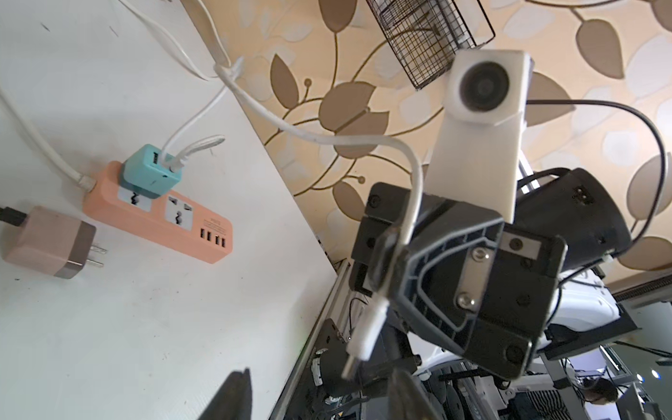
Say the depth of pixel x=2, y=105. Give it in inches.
10.4
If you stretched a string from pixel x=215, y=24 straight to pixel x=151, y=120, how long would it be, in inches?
15.7
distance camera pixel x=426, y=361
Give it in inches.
16.9
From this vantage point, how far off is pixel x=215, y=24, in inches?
27.5
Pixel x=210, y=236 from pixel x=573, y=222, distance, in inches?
13.5
